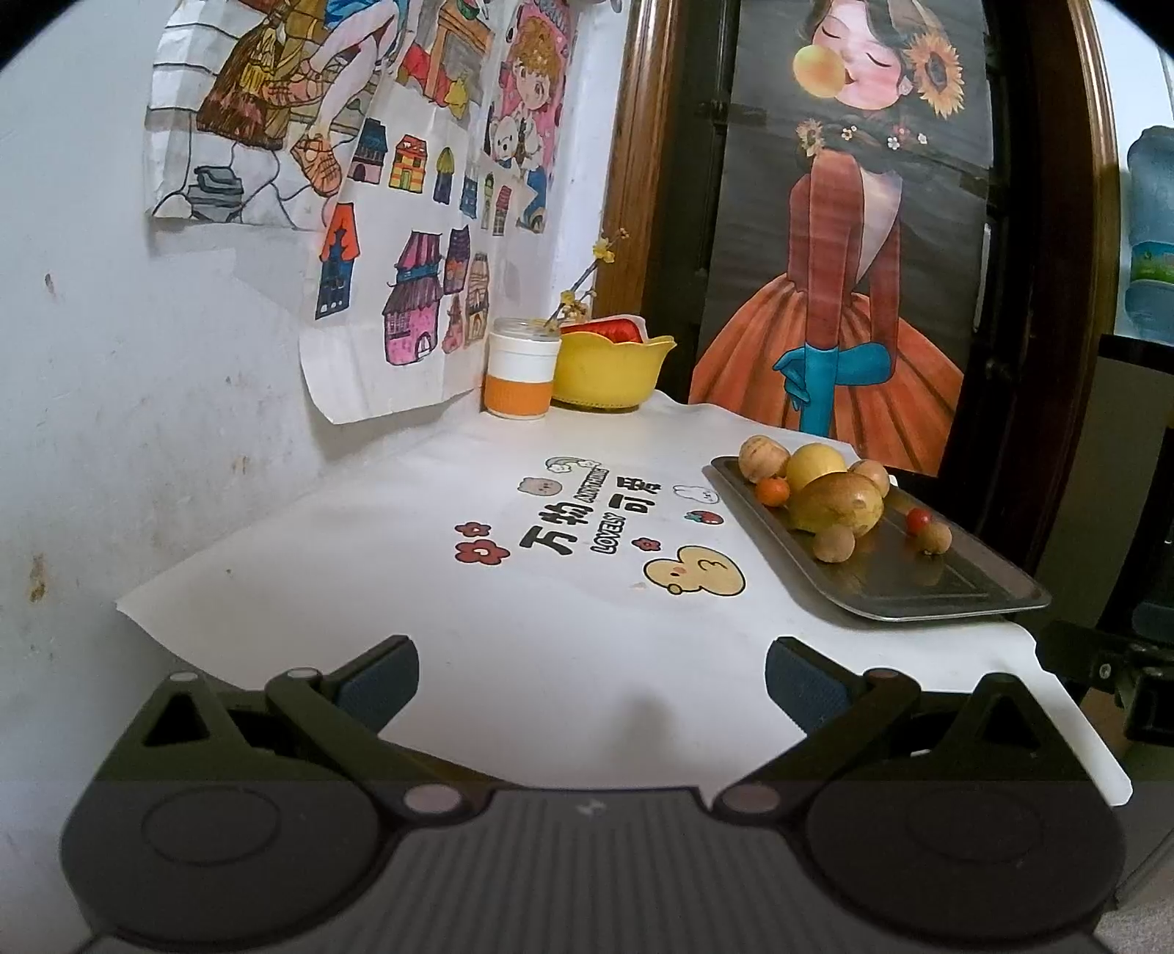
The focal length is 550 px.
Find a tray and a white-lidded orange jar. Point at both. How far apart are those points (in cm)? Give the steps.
Tray: at (886, 581), depth ≈ 33.3 cm
White-lidded orange jar: at (523, 349), depth ≈ 57.7 cm
Gap in the image plane ≈ 35.7 cm
Depth gap = 57.7 − 33.3 = 24.4 cm
Straight-line distance = √(gap in the image plane² + depth gap²) = √(35.7² + 24.4²) = 43.2 cm
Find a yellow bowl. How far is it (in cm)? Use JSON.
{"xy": [596, 372], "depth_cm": 65.7}
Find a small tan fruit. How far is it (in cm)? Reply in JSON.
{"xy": [833, 544], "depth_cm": 34.3}
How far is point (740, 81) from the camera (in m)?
0.814
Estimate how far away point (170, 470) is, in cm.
21.6
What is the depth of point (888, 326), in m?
0.954
